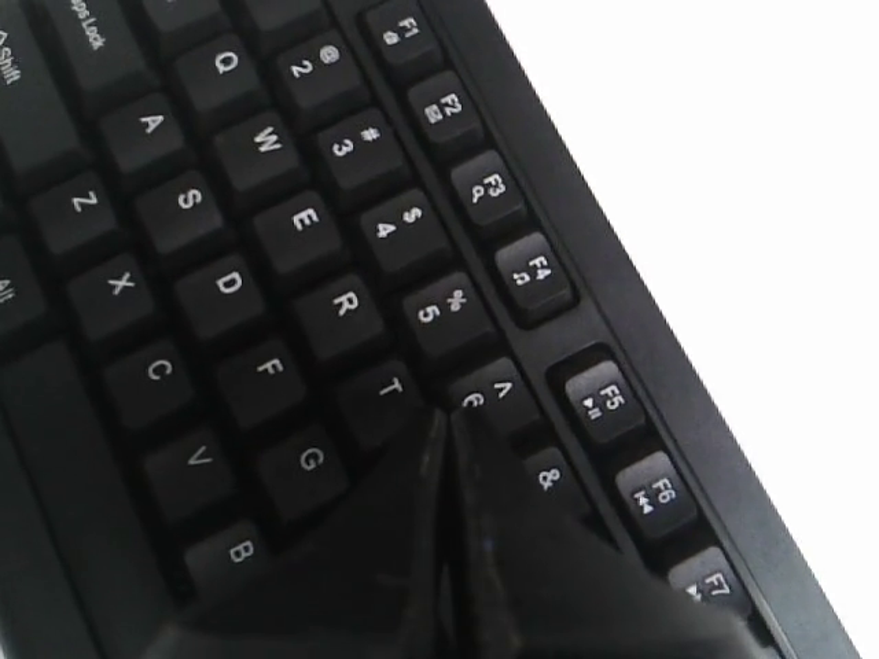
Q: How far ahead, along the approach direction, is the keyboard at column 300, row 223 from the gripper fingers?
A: 3.2 centimeters forward.
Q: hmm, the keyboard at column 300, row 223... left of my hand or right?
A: From what I can see, left.
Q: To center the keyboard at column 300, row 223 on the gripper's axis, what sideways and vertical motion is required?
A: It's 2.9 centimeters left and 4.1 centimeters up.
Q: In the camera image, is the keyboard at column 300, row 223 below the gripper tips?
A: No.
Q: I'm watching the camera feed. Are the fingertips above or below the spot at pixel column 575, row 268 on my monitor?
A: The fingertips appear below the spot at pixel column 575, row 268 in the picture.
